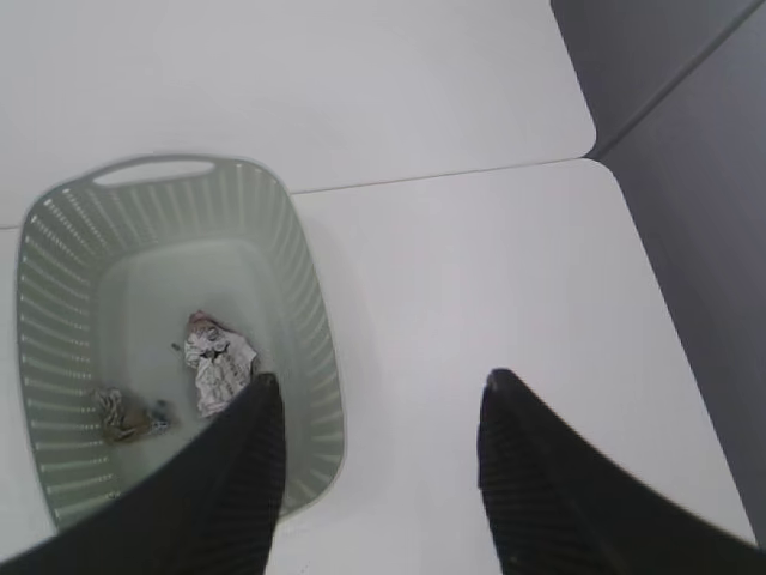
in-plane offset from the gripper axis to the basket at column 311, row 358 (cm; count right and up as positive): (-4, -14)
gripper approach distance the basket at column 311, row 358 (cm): 22
